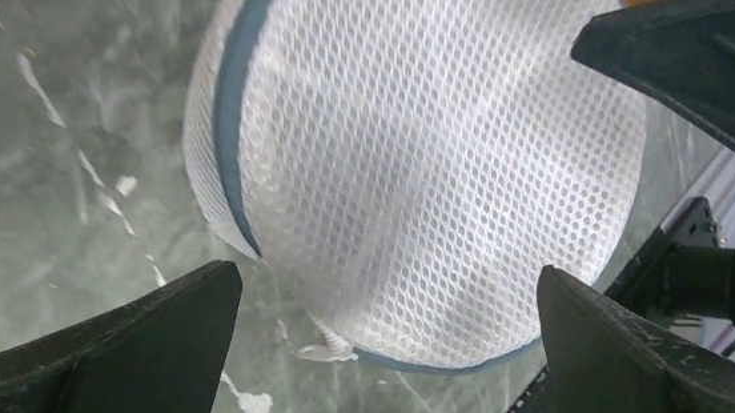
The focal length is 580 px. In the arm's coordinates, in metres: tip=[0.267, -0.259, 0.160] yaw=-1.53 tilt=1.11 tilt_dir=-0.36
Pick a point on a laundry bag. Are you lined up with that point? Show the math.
Laundry bag: at (432, 124)
Where the gripper would land if lowered vertically: (328, 270)
Gap right in the image ≈ 0.036 m
Gap up in the image ≈ 0.049 m
Image right, in the arm's axes = (cos(yaw), sin(yaw)) = (cos(-1.53), sin(-1.53)) = (0.041, -0.999)
Image up, in the arm's axes = (-sin(yaw), cos(yaw)) = (0.999, 0.041)
Move = gap right * image right + gap up * image up = 0.036 * (0.041, -0.999) + 0.049 * (0.999, 0.041) = (0.050, -0.034) m
New position = tip + move = (0.267, -0.259) + (0.050, -0.034) = (0.317, -0.293) m
Length of the move = sqrt(0.050^2 + (-0.034)^2) = 0.060 m
Lined up (within 0.02 m)? 0.060 >= 0.02, so no
